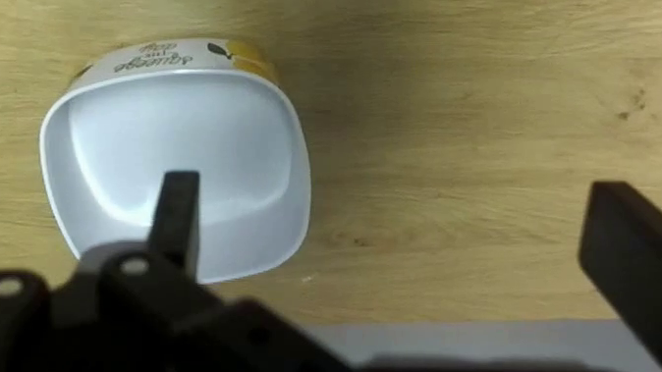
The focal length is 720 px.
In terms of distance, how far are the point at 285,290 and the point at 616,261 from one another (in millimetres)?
487

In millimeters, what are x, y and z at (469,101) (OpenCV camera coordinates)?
(101, -63, 542)

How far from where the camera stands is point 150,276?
11.6cm

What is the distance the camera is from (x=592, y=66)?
54.1 centimetres

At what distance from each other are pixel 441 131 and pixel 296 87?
0.387 ft

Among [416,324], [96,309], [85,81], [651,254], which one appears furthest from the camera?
[416,324]

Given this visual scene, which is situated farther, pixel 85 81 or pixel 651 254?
pixel 85 81

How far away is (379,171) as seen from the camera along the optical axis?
56.7 cm

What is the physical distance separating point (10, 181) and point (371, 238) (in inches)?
11.40

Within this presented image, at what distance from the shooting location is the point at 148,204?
545 mm

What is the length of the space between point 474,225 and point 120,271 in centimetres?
52.1

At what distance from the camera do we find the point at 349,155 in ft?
1.817

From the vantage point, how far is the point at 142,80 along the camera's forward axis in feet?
1.592

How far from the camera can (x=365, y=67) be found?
0.512 meters

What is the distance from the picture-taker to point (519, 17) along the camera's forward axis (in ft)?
1.668

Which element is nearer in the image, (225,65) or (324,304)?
(225,65)

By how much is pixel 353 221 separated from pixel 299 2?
0.194 meters

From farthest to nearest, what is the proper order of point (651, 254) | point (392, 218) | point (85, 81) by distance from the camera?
point (392, 218) → point (85, 81) → point (651, 254)

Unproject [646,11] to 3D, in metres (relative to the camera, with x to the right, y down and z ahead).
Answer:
(0.217, -0.122, 0.523)

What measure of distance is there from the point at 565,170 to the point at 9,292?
540 millimetres

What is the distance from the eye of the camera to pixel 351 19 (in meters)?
0.488

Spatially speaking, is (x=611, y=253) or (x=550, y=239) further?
(x=550, y=239)

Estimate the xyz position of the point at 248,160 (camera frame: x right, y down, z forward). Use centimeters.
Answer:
(-6.2, -1.9, 54.0)
